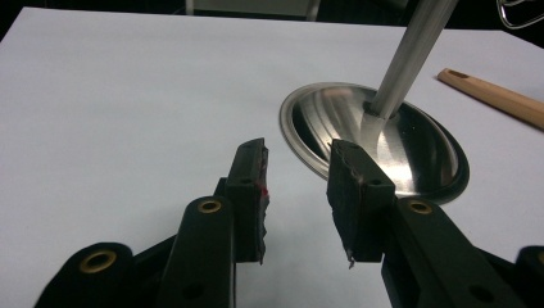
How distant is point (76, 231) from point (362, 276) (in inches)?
5.34

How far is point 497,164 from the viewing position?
22.0 centimetres

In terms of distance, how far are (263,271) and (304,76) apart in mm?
205

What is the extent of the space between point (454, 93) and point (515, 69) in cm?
18.8

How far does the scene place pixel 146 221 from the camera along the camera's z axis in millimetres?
137

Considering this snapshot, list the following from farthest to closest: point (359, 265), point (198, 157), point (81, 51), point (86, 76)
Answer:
point (81, 51)
point (86, 76)
point (198, 157)
point (359, 265)

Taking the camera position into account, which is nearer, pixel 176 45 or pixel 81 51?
pixel 81 51

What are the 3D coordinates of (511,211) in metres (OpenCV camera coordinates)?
(0.159, 0.038, 0.183)

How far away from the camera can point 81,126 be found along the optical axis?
17.8cm

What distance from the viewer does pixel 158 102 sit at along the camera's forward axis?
0.210 m

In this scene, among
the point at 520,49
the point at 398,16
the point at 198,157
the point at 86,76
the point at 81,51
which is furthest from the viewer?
the point at 398,16

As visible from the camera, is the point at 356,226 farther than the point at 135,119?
No

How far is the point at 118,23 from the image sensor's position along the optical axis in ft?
0.992

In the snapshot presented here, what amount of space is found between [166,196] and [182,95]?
102 millimetres

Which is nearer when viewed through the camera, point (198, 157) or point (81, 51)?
point (198, 157)

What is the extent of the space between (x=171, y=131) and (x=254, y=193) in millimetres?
133

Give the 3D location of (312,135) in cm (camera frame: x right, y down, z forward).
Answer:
(2.9, -1.4, 20.3)

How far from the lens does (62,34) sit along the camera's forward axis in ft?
0.869

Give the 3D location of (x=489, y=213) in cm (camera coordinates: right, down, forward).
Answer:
(14.0, 3.8, 17.8)

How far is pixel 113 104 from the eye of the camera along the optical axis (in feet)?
0.654

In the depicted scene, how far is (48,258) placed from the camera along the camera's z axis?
117 millimetres

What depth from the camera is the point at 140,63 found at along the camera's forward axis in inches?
9.76

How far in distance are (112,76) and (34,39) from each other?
0.095 metres
